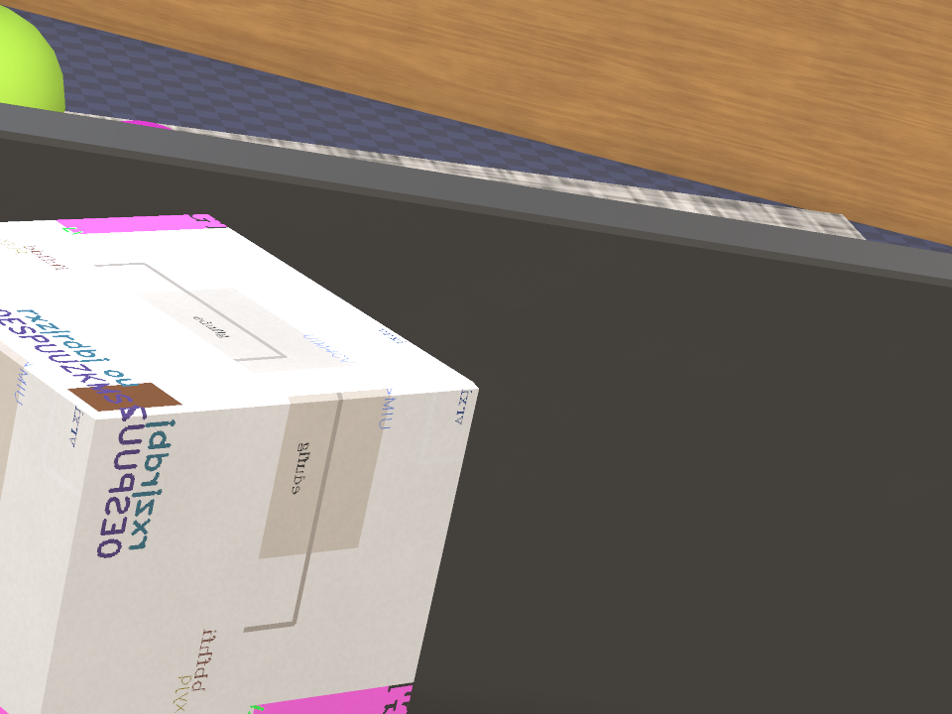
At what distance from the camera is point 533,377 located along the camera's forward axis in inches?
28.24

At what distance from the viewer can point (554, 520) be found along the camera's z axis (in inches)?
29.84

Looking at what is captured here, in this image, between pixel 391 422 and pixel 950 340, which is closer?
pixel 391 422

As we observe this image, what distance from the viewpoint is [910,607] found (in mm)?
785

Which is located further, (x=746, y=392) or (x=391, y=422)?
(x=746, y=392)

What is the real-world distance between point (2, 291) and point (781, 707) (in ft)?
1.072

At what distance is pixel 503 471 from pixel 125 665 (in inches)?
9.18

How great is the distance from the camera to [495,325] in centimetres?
70.4

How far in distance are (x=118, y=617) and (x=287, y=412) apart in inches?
1.44

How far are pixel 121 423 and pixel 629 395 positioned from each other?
0.235 meters

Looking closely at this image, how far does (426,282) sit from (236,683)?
0.173m

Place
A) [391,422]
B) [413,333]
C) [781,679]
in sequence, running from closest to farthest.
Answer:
[391,422], [413,333], [781,679]

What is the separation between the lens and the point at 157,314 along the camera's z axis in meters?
0.538

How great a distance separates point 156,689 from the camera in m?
0.523

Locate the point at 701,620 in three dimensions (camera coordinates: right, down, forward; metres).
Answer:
(0.048, 0.056, 0.789)

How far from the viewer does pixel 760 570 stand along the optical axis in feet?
2.537

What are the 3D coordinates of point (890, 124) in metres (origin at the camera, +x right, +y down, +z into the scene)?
(0.415, -0.233, 3.735)

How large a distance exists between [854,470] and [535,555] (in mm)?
71

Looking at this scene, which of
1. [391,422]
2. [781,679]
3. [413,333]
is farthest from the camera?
[781,679]

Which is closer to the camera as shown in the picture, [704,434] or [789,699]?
[704,434]

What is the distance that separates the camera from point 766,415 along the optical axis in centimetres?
72.8

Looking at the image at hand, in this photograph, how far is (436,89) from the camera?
3810 millimetres

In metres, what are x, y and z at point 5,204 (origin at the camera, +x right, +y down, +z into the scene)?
(-0.085, -0.028, 0.674)
